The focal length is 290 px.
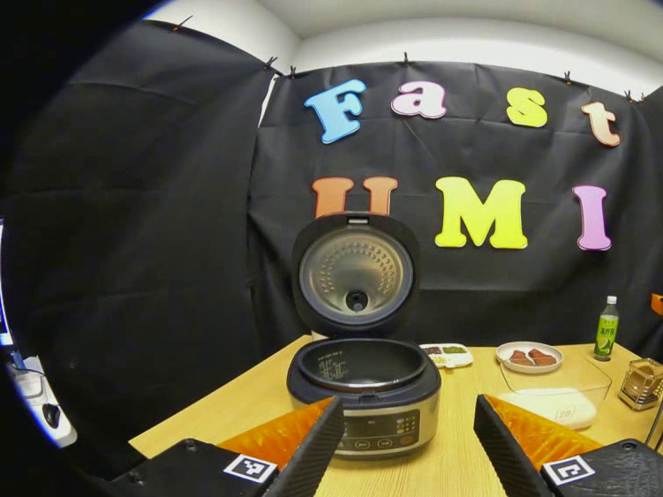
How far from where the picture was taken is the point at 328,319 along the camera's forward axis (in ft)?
1.610

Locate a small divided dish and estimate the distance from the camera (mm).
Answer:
[447,353], 682 mm

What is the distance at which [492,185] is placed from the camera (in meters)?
0.890

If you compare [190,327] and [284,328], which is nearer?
[190,327]

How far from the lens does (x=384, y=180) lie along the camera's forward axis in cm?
100.9

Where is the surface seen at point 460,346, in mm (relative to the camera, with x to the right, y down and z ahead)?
(373, 334, 725)

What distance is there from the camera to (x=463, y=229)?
916 millimetres

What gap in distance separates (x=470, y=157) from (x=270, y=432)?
3.588ft

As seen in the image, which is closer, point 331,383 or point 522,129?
point 331,383

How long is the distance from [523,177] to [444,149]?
0.328 m

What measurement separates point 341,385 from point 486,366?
49.3 cm

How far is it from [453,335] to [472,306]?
14.3 centimetres

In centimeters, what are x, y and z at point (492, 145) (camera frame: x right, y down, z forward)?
(57.4, -47.9, 88.9)

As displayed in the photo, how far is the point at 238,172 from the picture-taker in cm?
107.0

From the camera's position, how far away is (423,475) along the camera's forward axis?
242 mm

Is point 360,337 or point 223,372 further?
point 223,372

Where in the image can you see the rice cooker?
[363,390]

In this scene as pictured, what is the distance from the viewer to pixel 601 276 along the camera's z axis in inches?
26.85

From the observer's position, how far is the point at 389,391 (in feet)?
0.981
